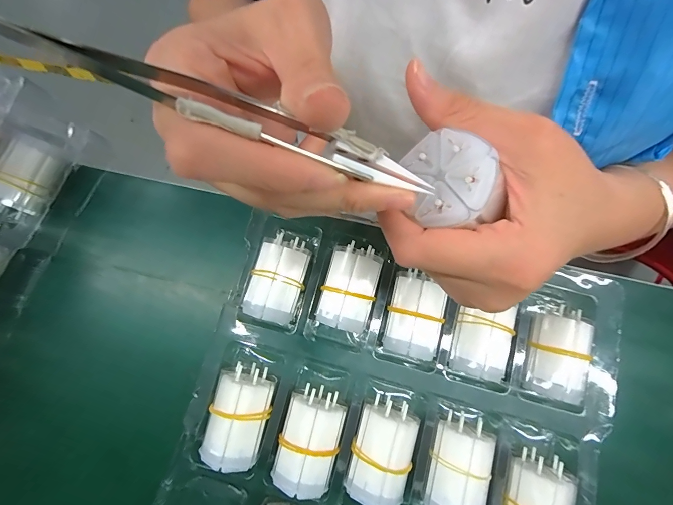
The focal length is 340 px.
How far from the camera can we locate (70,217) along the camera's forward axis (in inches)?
11.40

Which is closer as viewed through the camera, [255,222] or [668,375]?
[255,222]

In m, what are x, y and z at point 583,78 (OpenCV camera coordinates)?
(0.114, -0.080, 0.155)

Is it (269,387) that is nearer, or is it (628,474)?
(269,387)

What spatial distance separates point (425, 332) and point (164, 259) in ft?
0.735

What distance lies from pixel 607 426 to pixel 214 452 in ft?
0.876

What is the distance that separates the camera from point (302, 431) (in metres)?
0.225

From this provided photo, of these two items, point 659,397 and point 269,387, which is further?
point 659,397

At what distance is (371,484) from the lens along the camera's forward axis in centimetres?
21.7

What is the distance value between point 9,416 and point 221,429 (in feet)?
0.600

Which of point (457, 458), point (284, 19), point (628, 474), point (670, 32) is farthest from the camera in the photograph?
point (628, 474)

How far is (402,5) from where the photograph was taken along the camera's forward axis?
16.6cm

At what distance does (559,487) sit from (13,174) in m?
0.450

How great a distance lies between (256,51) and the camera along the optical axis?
0.391 feet

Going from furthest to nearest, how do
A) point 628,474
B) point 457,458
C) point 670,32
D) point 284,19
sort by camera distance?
point 628,474 → point 457,458 → point 670,32 → point 284,19

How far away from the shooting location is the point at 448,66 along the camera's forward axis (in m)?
0.173

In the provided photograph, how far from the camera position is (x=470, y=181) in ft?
0.402

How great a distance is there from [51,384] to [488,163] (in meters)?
0.350

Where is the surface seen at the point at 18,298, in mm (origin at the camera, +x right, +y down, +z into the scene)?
(-258, 37, 273)

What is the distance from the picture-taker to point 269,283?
0.245 m

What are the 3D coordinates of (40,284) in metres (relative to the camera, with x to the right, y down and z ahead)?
(-0.246, 0.027, 0.280)

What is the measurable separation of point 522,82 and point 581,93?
0.027m

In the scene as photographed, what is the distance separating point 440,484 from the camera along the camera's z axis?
223 millimetres
